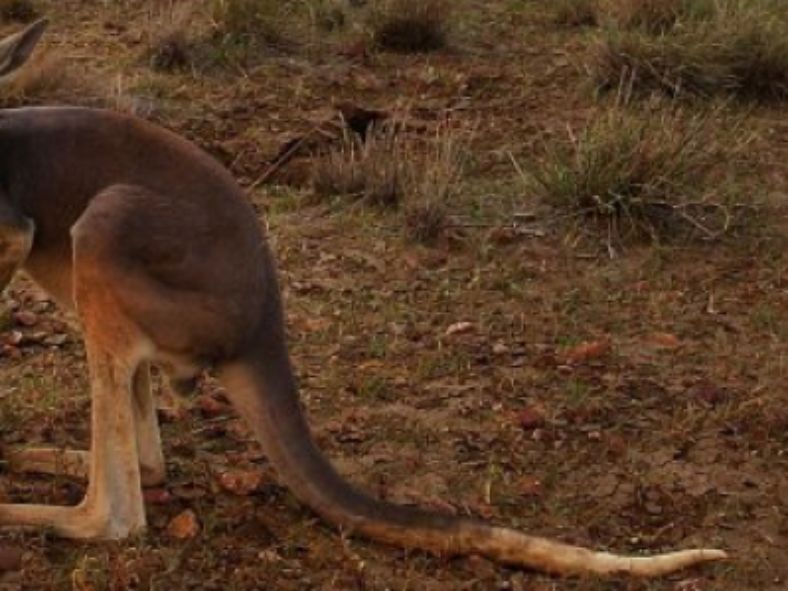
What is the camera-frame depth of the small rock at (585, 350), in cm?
571.9
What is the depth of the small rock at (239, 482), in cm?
472.3
